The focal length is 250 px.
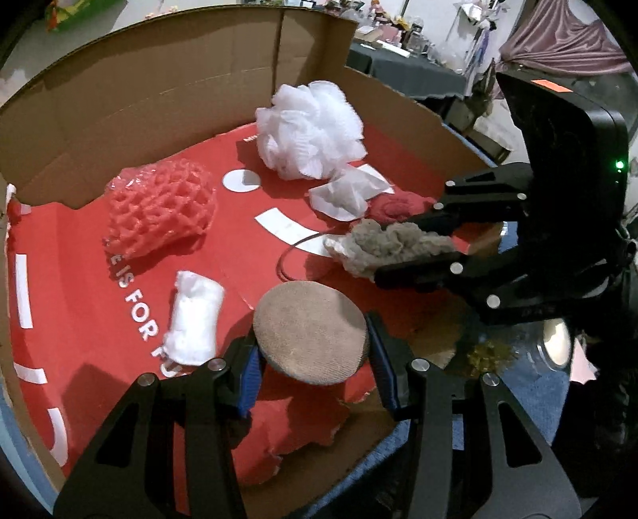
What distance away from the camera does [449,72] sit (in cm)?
92.4

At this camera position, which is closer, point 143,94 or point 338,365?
point 338,365

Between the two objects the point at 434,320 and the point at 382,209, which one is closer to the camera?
the point at 434,320

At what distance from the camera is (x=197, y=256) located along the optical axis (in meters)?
0.149

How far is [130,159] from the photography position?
0.163 m

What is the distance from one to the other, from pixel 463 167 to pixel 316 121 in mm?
141

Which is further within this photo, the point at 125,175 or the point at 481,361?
the point at 481,361

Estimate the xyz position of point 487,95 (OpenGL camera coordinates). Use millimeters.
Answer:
(1526, 1421, -1444)

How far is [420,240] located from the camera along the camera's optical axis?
0.134m

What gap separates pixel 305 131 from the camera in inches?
6.53

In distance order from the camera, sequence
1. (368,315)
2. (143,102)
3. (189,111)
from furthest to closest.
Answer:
(189,111), (143,102), (368,315)

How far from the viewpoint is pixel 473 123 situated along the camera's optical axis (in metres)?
1.720

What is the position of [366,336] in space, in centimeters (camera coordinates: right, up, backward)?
(2.2, -3.6, -10.3)

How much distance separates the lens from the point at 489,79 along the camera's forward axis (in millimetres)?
1341

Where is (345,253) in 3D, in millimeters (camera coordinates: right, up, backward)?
(17, 1, -144)

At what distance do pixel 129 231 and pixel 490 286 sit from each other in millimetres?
191

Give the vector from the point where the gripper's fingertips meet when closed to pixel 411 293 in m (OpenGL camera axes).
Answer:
(0.067, 0.007, -0.033)

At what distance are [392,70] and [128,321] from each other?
3.044ft

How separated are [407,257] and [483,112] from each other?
244.3 cm

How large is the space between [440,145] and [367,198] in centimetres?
9.9

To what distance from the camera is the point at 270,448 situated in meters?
0.093

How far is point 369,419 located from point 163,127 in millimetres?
262

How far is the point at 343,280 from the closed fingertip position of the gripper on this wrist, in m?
0.040

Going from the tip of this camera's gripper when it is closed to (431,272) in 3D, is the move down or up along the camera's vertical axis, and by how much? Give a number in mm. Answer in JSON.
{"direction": "up", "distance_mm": 25}

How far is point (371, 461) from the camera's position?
4.15 inches

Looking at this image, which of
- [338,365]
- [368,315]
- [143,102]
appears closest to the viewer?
[338,365]

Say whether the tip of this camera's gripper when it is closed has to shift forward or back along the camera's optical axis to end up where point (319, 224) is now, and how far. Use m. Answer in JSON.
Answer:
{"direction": "forward", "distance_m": 0.053}
